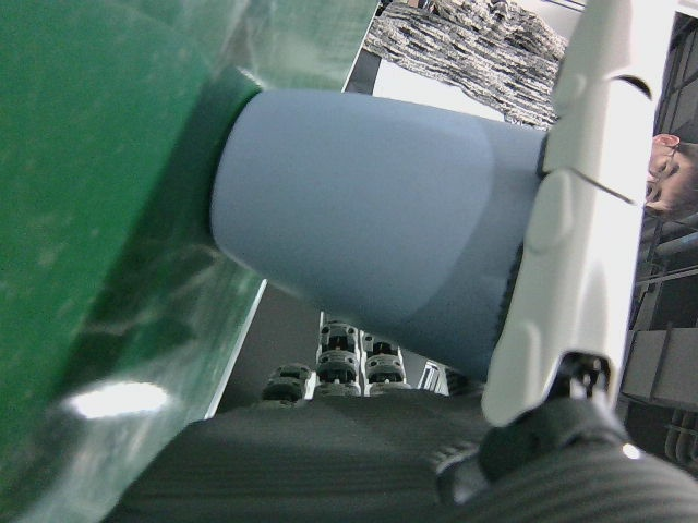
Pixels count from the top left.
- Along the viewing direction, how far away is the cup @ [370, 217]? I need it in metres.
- Around 0.125 metres.
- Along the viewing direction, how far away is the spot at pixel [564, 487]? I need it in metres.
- Around 0.069 metres.
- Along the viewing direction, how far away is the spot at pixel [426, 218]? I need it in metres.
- Around 0.121 metres.
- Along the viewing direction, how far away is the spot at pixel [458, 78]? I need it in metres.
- Around 1.238 metres.
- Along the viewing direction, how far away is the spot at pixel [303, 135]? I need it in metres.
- Around 0.134 metres.
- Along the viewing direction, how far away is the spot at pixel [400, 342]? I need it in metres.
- Around 0.133 metres.
